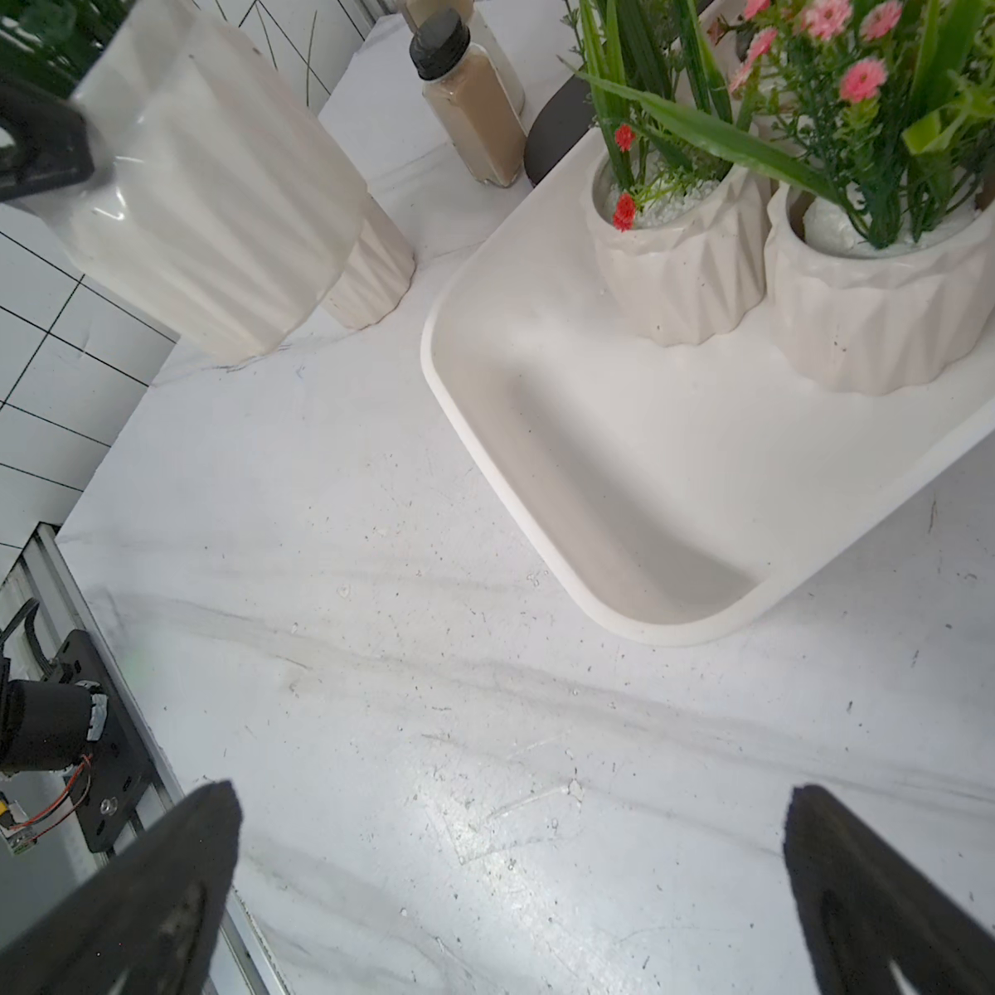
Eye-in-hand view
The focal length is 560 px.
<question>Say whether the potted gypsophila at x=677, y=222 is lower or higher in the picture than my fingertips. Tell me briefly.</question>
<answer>In the picture, the potted gypsophila at x=677, y=222 appears higher than the fingertips.</answer>
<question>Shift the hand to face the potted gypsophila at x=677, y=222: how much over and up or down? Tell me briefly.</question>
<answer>About 76 mm right and 79 mm up.</answer>
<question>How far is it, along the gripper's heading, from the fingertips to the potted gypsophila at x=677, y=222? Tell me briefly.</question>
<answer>223 mm forward.</answer>
